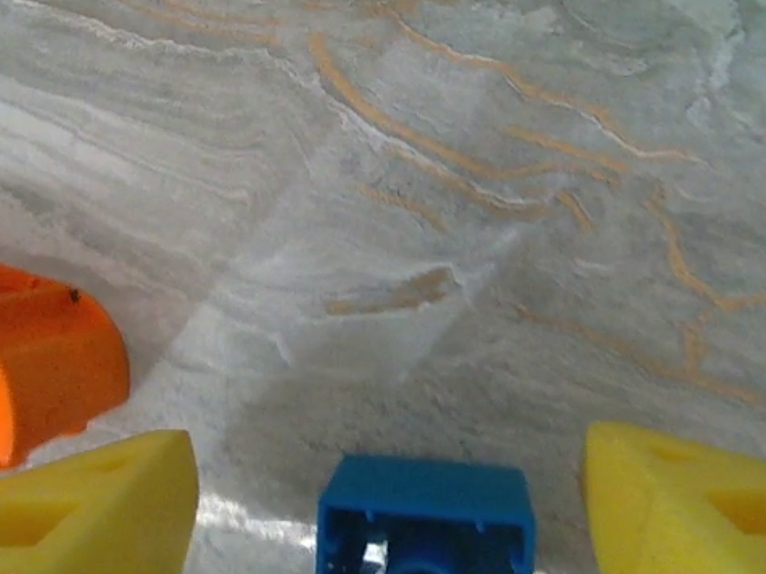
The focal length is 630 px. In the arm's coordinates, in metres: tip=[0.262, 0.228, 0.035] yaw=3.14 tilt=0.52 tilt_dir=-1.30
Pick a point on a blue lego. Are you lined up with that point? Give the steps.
Blue lego: at (425, 533)
Where the gripper would land: (405, 421)
Gap right in the picture ≈ 0.005 m
Gap up in the picture ≈ -0.012 m
Picture right, in the arm's axes = (cos(yaw), sin(yaw)) = (cos(3.14), sin(3.14)) = (-1.000, 0.002)
Picture up, in the arm's axes = (-sin(yaw), cos(yaw)) = (-0.002, -1.000)
Move = gap right × picture right + gap up × picture up = 0.005 × (-1.000, 0.002) + (-0.012) × (-0.002, -1.000) = (-0.005, 0.012) m
Goal = tip + move = (0.262, 0.228) + (-0.005, 0.012) = (0.257, 0.240) m
Distance to move = √((-0.005)² + 0.012²) = 0.013 m
Lined up (within 0.02 m)? 0.013 < 0.02, so yes
